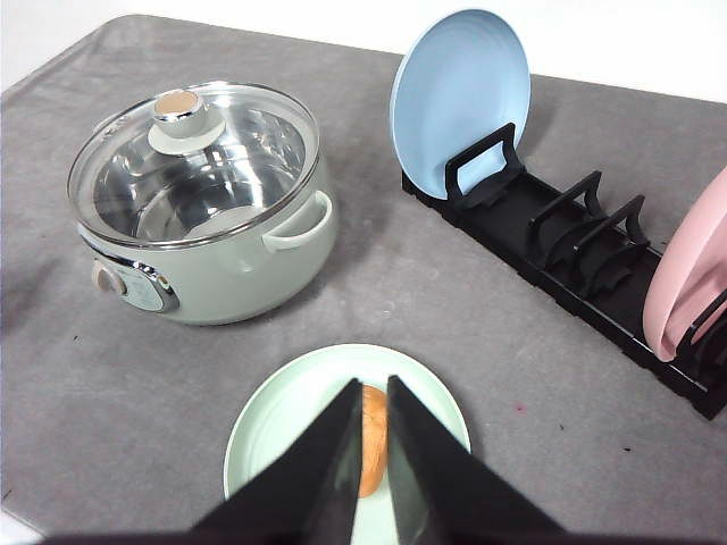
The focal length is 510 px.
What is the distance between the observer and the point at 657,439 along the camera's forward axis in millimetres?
433

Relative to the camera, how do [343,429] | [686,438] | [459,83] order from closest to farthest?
1. [343,429]
2. [686,438]
3. [459,83]

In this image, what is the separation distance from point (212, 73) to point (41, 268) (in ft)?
1.402

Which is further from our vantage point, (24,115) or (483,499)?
(24,115)

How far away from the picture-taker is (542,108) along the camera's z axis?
72.6 centimetres

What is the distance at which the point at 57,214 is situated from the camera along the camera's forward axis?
659mm

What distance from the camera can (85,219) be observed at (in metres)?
0.459

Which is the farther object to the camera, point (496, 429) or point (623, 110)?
point (623, 110)

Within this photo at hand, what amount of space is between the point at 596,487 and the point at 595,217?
0.903 feet

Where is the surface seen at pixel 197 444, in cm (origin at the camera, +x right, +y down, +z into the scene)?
(-15.7, 15.4, 45.8)

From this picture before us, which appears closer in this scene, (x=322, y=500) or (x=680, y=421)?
(x=322, y=500)

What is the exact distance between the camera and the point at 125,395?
1.618 feet

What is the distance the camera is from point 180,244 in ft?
1.413

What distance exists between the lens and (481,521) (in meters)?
0.062

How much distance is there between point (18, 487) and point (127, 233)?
24.2 cm

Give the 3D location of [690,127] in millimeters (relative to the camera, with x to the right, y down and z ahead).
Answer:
(416, -188, 678)

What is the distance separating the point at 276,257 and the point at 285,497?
1.348 feet

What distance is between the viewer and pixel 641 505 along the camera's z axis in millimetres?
402

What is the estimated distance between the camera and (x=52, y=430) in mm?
475

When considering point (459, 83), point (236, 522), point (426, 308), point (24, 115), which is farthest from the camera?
point (24, 115)

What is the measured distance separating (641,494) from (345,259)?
1.159 ft

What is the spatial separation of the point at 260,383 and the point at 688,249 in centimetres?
37.3

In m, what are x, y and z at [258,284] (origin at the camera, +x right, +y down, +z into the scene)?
(-0.108, 0.013, 0.481)
